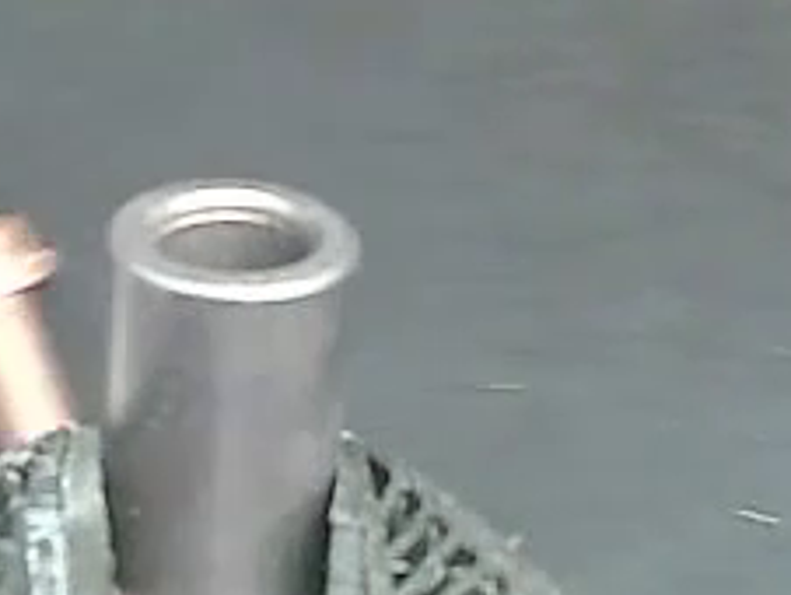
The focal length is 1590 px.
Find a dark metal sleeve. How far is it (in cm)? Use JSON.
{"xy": [257, 313], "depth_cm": 11.4}
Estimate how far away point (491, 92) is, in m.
0.251
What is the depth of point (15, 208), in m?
0.260
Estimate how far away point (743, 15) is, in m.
0.245
